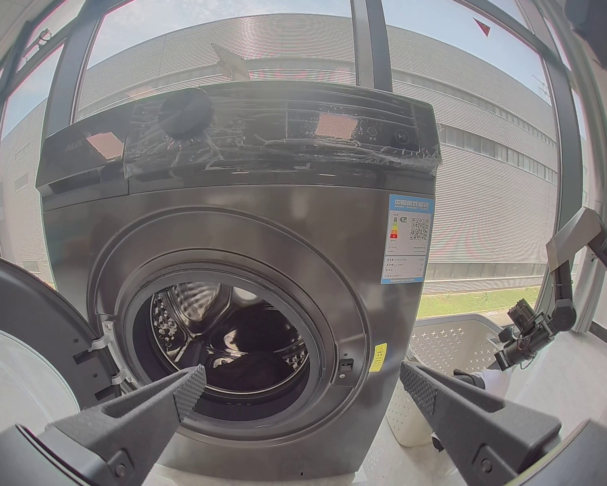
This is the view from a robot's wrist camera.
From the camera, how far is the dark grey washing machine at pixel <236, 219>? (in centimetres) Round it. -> That's 21 centimetres.
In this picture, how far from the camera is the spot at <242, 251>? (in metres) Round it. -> Roughly 0.22 metres from the viewpoint.
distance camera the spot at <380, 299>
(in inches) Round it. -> Roughly 10 inches.
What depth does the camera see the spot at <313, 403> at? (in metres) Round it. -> I'd estimate 0.28 metres.
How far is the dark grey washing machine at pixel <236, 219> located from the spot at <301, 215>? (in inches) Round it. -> Roughly 3 inches in a straight line.
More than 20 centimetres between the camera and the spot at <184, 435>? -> Yes
